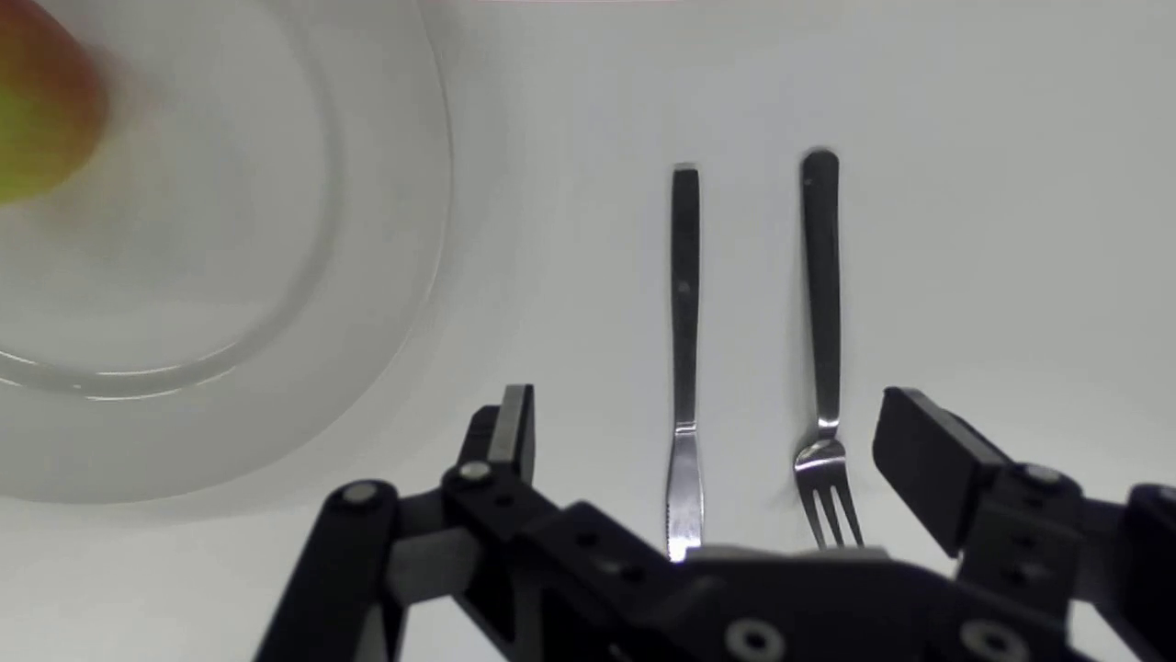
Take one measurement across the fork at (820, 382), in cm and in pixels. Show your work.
True size ~ 17.0 cm
Endpoints: (805, 157), (830, 529)
Apparent size = sqrt((830 - 805)**2 + (529 - 157)**2) = 373 px
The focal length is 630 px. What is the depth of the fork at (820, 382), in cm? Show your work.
Depth = focal length * true size / apparent size = 630 * 17.0 / 373 = 28.7 cm
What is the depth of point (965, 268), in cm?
27.5
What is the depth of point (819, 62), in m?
0.245
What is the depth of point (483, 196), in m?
0.244
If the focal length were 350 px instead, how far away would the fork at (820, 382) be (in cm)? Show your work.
Depth = focal length * true size / apparent size = 350 * 17.0 / 373 = 16.0 cm
